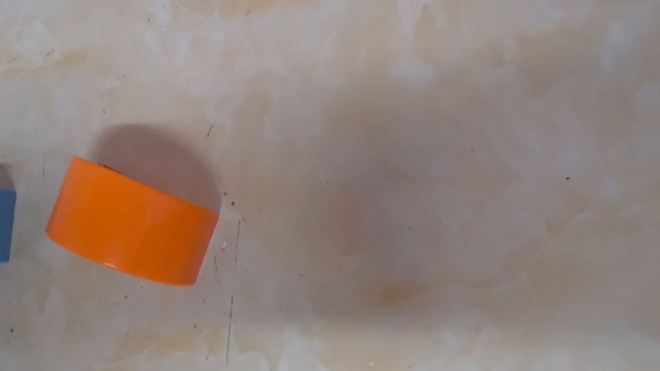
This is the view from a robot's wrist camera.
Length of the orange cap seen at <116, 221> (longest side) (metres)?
0.061 m

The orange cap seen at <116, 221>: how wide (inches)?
1.2 in

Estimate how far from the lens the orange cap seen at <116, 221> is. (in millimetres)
179 mm

